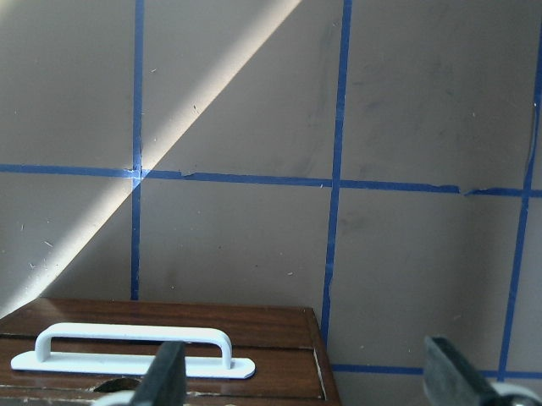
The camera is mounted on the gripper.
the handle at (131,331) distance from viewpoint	328 millimetres
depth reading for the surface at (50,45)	456 millimetres
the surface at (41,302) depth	467 millimetres
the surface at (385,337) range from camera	501 millimetres
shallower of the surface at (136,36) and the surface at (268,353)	the surface at (268,353)
